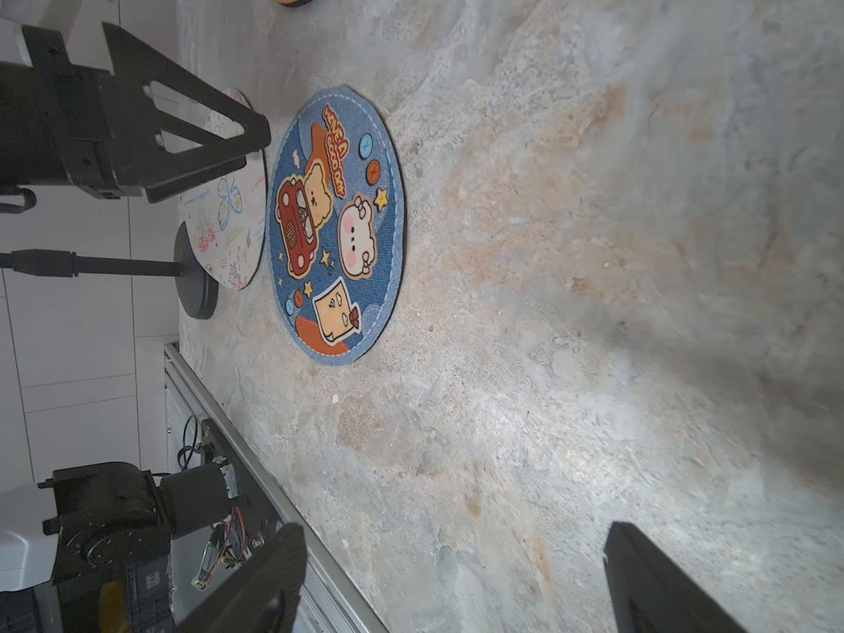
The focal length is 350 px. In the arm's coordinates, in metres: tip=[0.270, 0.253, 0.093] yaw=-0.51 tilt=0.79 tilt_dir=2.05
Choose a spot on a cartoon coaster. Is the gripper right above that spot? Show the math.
Cartoon coaster: pixel (334, 220)
Spot straight below the gripper: (576, 444)
Gap right in the picture ≈ -0.180 m
Gap up in the picture ≈ 0.113 m
Picture right, in the arm's axes = (cos(yaw), sin(yaw)) = (cos(-0.51), sin(-0.51)) = (0.873, -0.488)
Picture up, in the arm's axes = (-sin(yaw), cos(yaw)) = (0.488, 0.873)
Move = gap right × picture right + gap up × picture up = -0.180 × (0.873, -0.488) + 0.113 × (0.488, 0.873) = (-0.102, 0.186) m
Target = tip + move = (0.270, 0.253) + (-0.102, 0.186) = (0.168, 0.439) m
Distance to move = √((-0.102)² + 0.186²) = 0.212 m
Lined up (within 0.02 m)? 0.212 ≥ 0.02, so no
